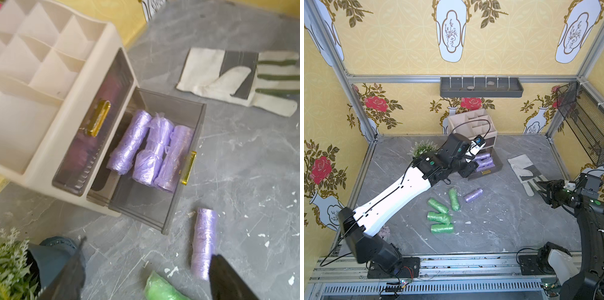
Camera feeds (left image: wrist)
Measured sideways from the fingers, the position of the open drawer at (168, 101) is 0.040m to the right.
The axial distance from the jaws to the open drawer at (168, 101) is 0.257m.
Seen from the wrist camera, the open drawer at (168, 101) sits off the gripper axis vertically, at 0.009m up.
